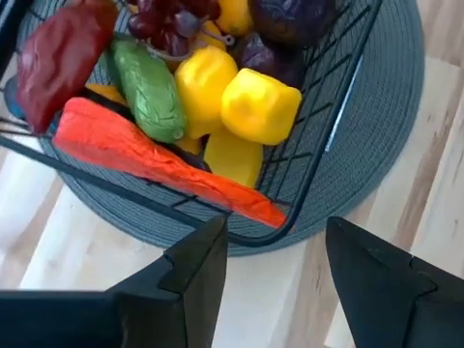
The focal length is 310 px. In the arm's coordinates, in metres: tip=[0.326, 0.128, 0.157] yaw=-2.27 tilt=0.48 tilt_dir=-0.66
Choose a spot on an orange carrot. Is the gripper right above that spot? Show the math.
Orange carrot: at (157, 159)
Going straight down, the gripper lands at: (277, 227)
Gap right in the picture ≈ -0.066 m
Gap up in the picture ≈ 0.036 m
Picture right, in the arm's axes = (cos(yaw), sin(yaw)) = (cos(-2.27), sin(-2.27)) = (-0.644, -0.765)
Picture up, in the arm's axes = (-sin(yaw), cos(yaw)) = (0.765, -0.644)
Move = gap right × picture right + gap up × picture up = -0.066 × (-0.644, -0.765) + 0.036 × (0.765, -0.644) = (0.070, 0.027) m
Goal = tip + move = (0.326, 0.128) + (0.070, 0.027) = (0.396, 0.155) m
Length of the move = √(0.070² + 0.027²) = 0.075 m
Lined up (within 0.02 m)? 0.075 ≥ 0.02, so no
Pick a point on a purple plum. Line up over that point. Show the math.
Purple plum: at (292, 14)
Going straight down, the gripper lands at: (277, 227)
Gap right in the picture ≈ 0.012 m
Gap up in the picture ≈ 0.133 m
Picture right, in the arm's axes = (cos(yaw), sin(yaw)) = (cos(-2.27), sin(-2.27)) = (-0.644, -0.765)
Picture up, in the arm's axes = (-sin(yaw), cos(yaw)) = (0.765, -0.644)
Move = gap right × picture right + gap up × picture up = 0.012 × (-0.644, -0.765) + 0.133 × (0.765, -0.644) = (0.094, -0.095) m
Goal = tip + move = (0.326, 0.128) + (0.094, -0.095) = (0.420, 0.033) m
Length of the move = √(0.094² + (-0.095)²) = 0.134 m
Lined up already (within 0.02 m)? 0.134 ≥ 0.02, so no
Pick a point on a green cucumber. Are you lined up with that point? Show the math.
Green cucumber: at (152, 89)
Going straight down, the gripper lands at: (277, 227)
Gap right in the picture ≈ -0.069 m
Gap up in the picture ≈ 0.075 m
Picture right, in the arm's axes = (cos(yaw), sin(yaw)) = (cos(-2.27), sin(-2.27)) = (-0.644, -0.765)
Picture up, in the arm's axes = (-sin(yaw), cos(yaw)) = (0.765, -0.644)
Move = gap right × picture right + gap up × picture up = -0.069 × (-0.644, -0.765) + 0.075 × (0.765, -0.644) = (0.102, 0.004) m
Goal = tip + move = (0.326, 0.128) + (0.102, 0.004) = (0.428, 0.132) m
Length of the move = √(0.102² + 0.004²) = 0.102 m
Lined up (within 0.02 m)? 0.102 ≥ 0.02, so no
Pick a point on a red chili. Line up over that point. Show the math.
Red chili: at (62, 59)
Going straight down, the gripper lands at: (277, 227)
Gap right in the picture ≈ -0.123 m
Gap up in the picture ≈ 0.095 m
Picture right, in the arm's axes = (cos(yaw), sin(yaw)) = (cos(-2.27), sin(-2.27)) = (-0.644, -0.765)
Picture up, in the arm's axes = (-sin(yaw), cos(yaw)) = (0.765, -0.644)
Move = gap right × picture right + gap up × picture up = -0.123 × (-0.644, -0.765) + 0.095 × (0.765, -0.644) = (0.152, 0.033) m
Goal = tip + move = (0.326, 0.128) + (0.152, 0.033) = (0.478, 0.161) m
Length of the move = √(0.152² + 0.033²) = 0.156 m
Lined up already (within 0.02 m)? 0.156 ≥ 0.02, so no
